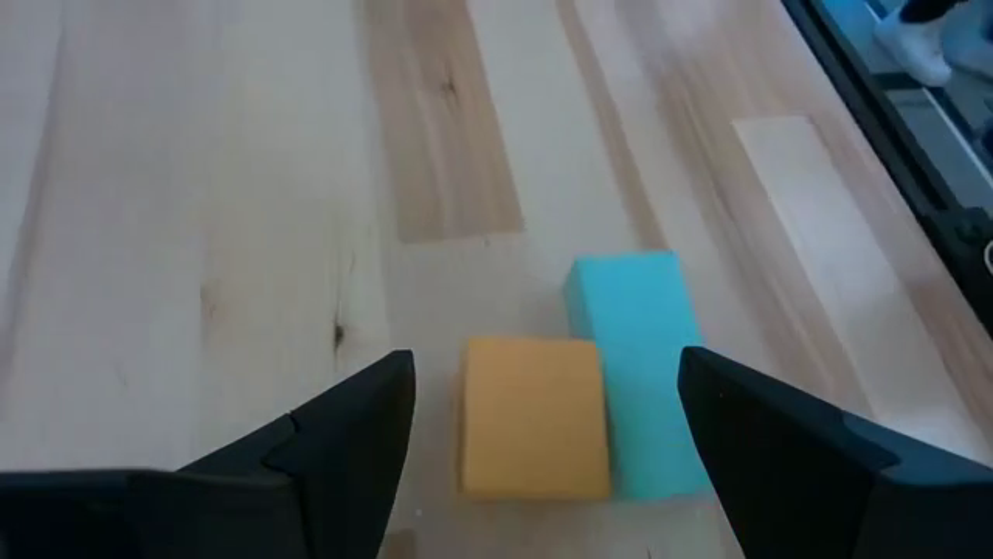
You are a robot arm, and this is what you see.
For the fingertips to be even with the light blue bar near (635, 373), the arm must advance 7 mm.
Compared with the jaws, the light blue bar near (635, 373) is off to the right.
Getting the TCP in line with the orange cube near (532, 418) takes 4 mm left and 2 mm down.
